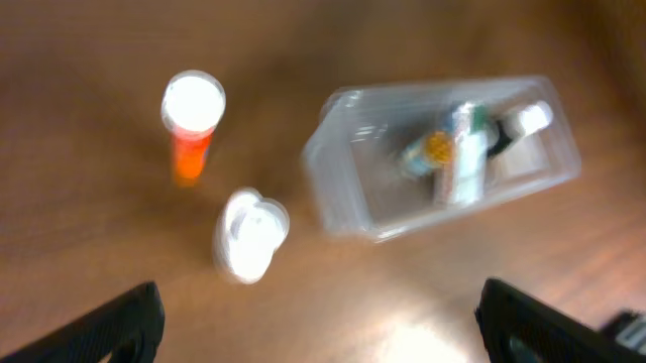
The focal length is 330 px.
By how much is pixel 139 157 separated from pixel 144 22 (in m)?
0.152

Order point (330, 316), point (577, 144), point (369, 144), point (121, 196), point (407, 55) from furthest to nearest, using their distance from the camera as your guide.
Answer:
point (577, 144) > point (407, 55) > point (369, 144) > point (330, 316) > point (121, 196)

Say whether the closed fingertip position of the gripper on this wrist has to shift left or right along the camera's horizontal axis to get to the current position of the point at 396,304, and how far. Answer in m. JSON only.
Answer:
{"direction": "right", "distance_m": 0.082}

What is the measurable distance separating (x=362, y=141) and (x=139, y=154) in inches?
9.70

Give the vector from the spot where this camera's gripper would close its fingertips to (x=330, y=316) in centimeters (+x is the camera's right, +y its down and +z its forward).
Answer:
(0.7, 10.5, 24.3)

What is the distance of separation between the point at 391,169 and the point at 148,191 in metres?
0.273

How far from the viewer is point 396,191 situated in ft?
1.345

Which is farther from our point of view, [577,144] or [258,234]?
[577,144]

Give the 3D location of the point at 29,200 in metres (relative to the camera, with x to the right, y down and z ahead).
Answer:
(-0.245, 0.015, 0.270)

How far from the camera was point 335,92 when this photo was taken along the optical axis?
0.416 metres

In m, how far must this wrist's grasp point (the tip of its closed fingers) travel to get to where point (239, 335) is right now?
0.245

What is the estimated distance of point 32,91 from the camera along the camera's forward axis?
29.1cm

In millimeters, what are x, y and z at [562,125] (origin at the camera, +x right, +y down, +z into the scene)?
(427, -102, 580)

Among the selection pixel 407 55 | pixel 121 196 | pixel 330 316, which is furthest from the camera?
pixel 407 55

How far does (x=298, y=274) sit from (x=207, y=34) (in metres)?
0.286

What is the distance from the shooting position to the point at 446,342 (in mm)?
382

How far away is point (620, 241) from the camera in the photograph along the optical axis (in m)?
0.561

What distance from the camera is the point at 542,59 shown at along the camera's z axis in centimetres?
61.9

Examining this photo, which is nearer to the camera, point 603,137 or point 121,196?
point 121,196

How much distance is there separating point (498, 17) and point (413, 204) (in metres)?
0.434

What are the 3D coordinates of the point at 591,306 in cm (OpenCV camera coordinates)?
(40.7, 18.8, 49.3)

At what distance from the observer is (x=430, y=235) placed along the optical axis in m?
0.413

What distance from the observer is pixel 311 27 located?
429mm

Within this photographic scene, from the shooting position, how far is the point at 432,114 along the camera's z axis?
0.426 m

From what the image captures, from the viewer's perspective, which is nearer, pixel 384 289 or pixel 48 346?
pixel 48 346

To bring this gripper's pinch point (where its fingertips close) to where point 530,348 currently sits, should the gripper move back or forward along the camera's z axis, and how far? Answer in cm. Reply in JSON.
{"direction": "back", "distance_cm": 2.2}

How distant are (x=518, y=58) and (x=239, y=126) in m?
0.527
